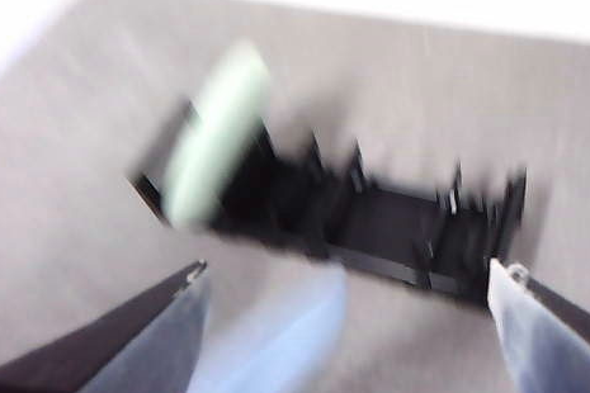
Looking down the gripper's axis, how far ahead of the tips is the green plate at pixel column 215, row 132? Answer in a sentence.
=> The forward offset of the green plate at pixel column 215, row 132 from the gripper's fingertips along the gripper's pointing direction is 16.0 in.
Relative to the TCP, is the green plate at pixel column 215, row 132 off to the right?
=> no
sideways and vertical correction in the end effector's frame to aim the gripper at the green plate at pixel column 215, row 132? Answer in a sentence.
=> In the gripper's own frame, pointing the fingers straight at the green plate at pixel column 215, row 132 calls for a shift of 5.5 in left and 3.8 in down.
